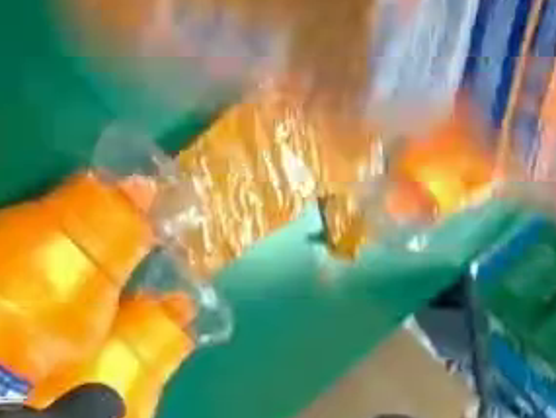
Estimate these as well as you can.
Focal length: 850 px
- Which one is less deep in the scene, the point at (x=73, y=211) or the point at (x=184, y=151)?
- the point at (x=73, y=211)
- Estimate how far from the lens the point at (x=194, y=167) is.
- about 46 cm
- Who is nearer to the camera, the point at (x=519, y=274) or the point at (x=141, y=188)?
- the point at (x=141, y=188)
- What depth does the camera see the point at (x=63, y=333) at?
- about 36 cm
